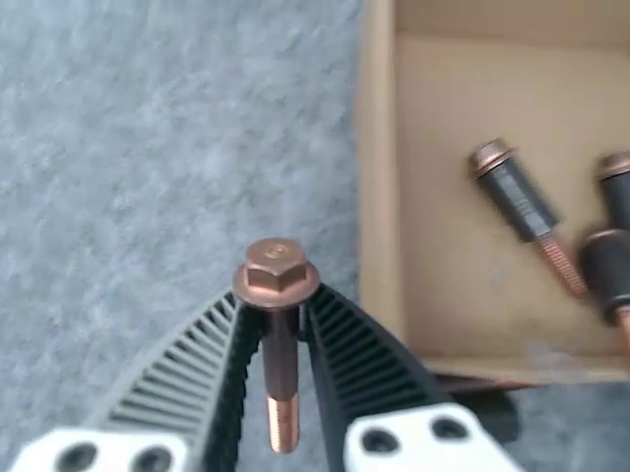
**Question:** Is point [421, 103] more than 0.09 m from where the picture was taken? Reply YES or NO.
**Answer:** YES

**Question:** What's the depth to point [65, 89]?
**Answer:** 17.9 cm

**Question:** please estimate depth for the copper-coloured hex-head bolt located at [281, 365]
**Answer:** 11.7 cm

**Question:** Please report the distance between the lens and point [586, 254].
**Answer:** 17.6 cm

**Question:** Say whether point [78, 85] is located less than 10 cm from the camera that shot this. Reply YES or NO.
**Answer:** NO

